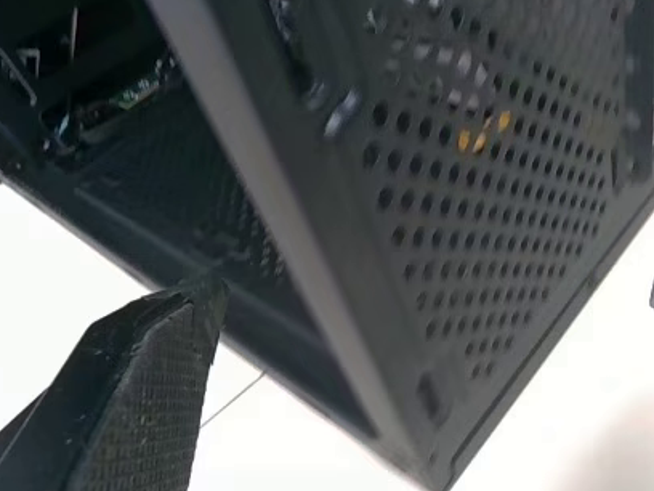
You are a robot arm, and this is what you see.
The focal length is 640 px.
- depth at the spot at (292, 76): 9.4 cm.
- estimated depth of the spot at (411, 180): 12.0 cm.
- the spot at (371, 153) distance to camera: 11.0 cm.
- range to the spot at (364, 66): 10.2 cm.
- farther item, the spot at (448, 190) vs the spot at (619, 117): The spot at (619, 117).
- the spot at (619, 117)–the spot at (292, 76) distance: 13.0 cm.
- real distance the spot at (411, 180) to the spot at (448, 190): 1.4 cm.
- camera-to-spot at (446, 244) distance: 13.7 cm.
